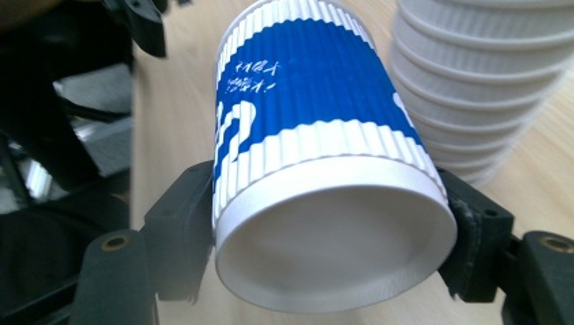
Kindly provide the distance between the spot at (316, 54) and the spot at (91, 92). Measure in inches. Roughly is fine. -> 71 inches
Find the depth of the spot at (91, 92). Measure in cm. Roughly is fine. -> 151 centimeters
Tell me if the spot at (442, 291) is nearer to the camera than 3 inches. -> no
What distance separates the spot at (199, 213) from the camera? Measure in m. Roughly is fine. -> 0.07 meters
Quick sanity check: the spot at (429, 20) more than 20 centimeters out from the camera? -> no
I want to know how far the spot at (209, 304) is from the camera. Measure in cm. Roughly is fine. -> 17 centimeters
